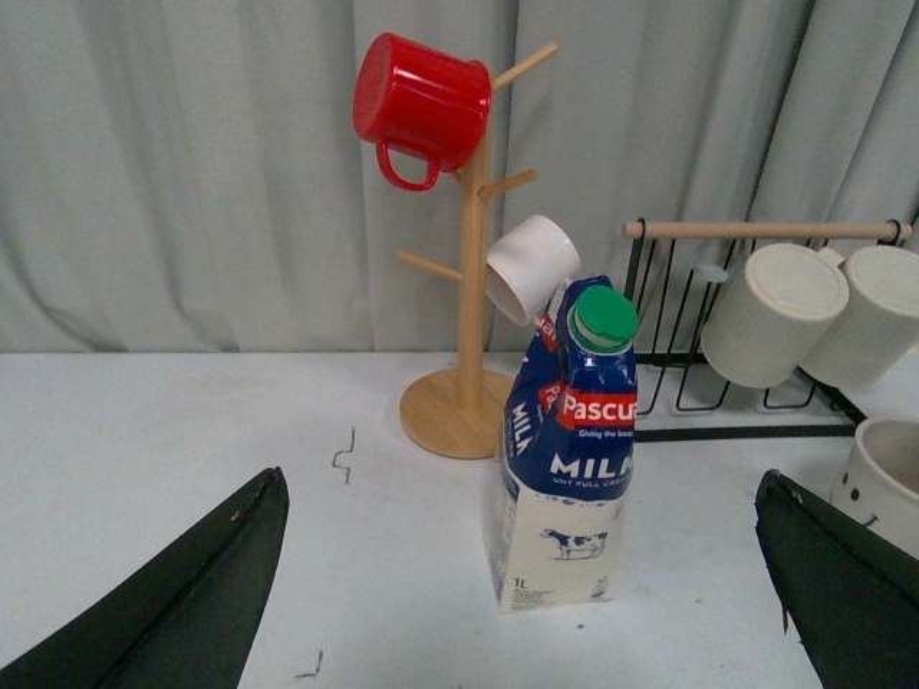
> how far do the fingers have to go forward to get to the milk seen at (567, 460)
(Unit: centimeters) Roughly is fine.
about 14 centimeters
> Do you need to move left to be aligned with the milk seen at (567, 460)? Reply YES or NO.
NO
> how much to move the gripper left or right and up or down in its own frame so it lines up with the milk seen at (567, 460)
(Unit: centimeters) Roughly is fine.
right 5 centimeters / down 12 centimeters
